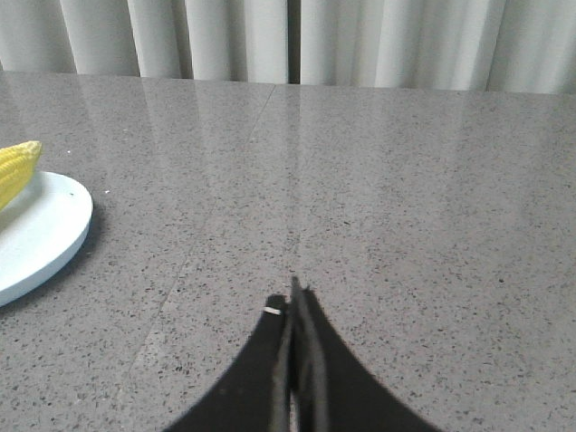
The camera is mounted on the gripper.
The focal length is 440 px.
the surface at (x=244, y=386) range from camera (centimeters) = 7.4
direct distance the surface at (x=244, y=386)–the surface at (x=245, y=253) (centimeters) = 28.4
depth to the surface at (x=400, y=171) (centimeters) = 46.4
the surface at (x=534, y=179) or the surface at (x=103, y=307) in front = surface at (x=103, y=307)
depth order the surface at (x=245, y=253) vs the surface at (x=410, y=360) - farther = surface at (x=245, y=253)
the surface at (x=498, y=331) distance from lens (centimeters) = 29.3
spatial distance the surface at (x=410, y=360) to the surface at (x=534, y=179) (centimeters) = 27.4
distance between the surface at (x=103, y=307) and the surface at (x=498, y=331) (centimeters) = 26.3
